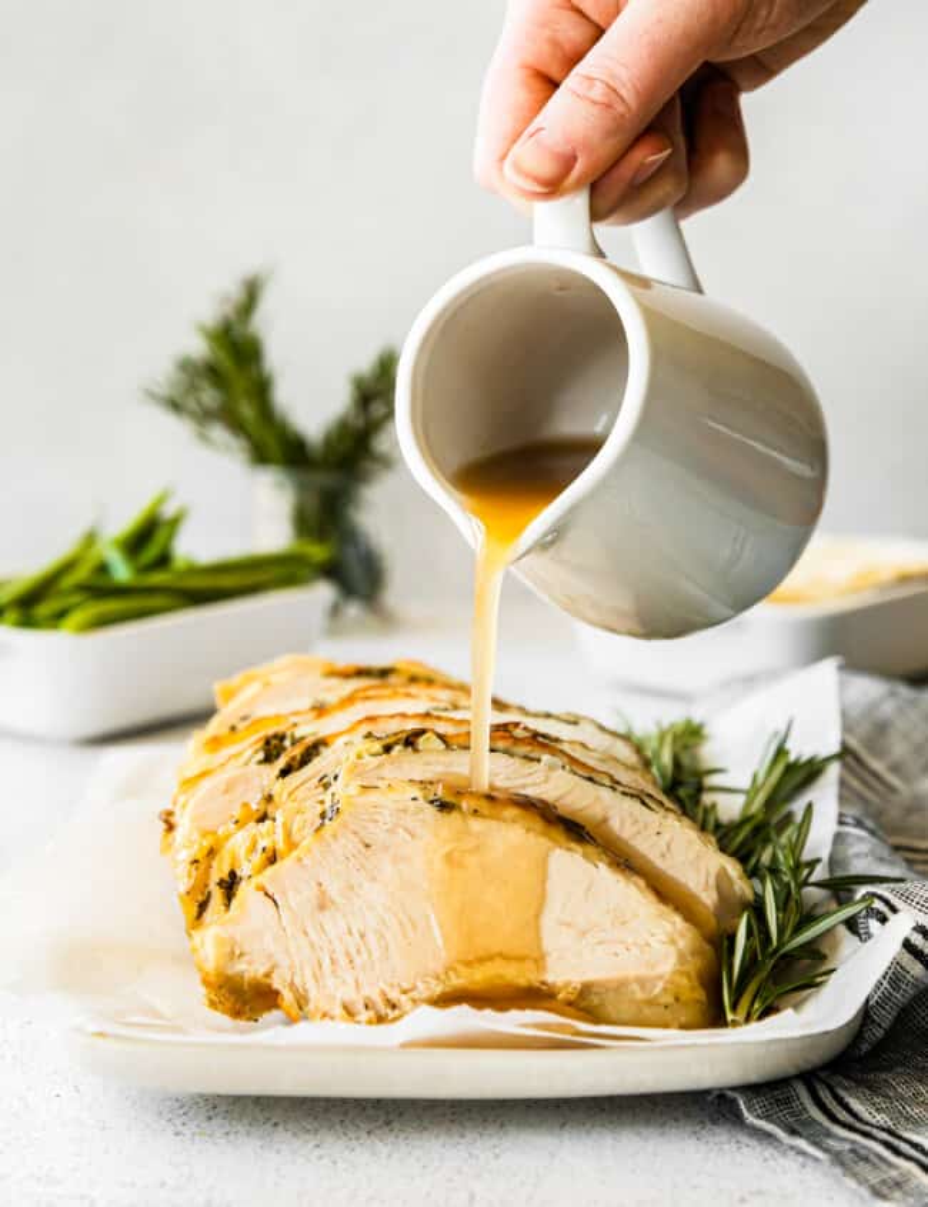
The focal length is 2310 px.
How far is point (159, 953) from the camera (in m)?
0.600
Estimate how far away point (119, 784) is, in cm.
77.5
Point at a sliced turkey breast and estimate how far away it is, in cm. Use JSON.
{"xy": [450, 922], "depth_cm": 55.4}
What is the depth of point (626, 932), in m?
0.559
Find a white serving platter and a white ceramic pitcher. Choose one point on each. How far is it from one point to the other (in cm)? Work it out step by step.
White serving platter: pixel (450, 1069), depth: about 53.0 cm
White ceramic pitcher: pixel (650, 406), depth: about 55.5 cm
Gap in the image plane: about 16.2 cm
Depth gap = 55.5 - 53.0 = 2.5 cm
Total distance = sqrt(gap in the image plane^2 + depth gap^2) = sqrt(16.2^2 + 2.5^2) = 16.4 cm
